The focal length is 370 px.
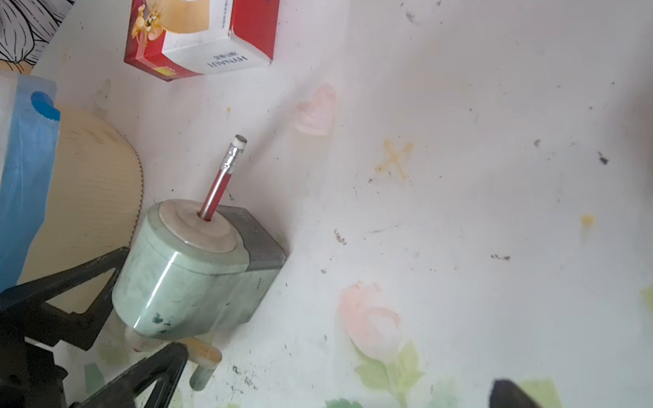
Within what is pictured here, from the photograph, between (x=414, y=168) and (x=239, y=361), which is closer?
(x=414, y=168)

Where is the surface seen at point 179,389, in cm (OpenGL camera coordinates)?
(-12.0, -14.0, -29.9)

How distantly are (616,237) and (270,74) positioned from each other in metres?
0.23

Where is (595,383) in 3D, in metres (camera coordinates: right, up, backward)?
(0.115, -0.071, -0.165)

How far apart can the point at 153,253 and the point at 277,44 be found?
171 millimetres

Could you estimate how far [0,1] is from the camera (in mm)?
438

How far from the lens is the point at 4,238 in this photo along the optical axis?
207mm

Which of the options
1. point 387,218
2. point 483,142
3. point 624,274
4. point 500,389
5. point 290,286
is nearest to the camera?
point 500,389

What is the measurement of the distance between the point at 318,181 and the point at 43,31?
1.678 ft

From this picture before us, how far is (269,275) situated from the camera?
241 mm

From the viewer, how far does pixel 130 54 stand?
298 mm

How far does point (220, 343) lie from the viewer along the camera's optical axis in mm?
280

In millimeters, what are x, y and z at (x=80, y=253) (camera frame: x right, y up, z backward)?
(-212, -39, -306)

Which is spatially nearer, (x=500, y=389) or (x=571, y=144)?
(x=500, y=389)

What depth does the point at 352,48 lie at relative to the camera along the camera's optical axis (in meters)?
0.24

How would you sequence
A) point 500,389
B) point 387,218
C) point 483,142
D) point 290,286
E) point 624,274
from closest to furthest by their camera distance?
1. point 500,389
2. point 624,274
3. point 483,142
4. point 387,218
5. point 290,286

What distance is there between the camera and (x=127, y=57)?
0.30 m

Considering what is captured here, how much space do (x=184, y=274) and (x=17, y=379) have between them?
0.10m

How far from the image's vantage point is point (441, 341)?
0.20 meters

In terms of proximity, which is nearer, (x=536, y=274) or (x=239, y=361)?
(x=536, y=274)

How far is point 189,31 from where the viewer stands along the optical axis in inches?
10.29

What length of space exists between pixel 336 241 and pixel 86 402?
0.548ft

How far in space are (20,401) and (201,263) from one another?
112mm
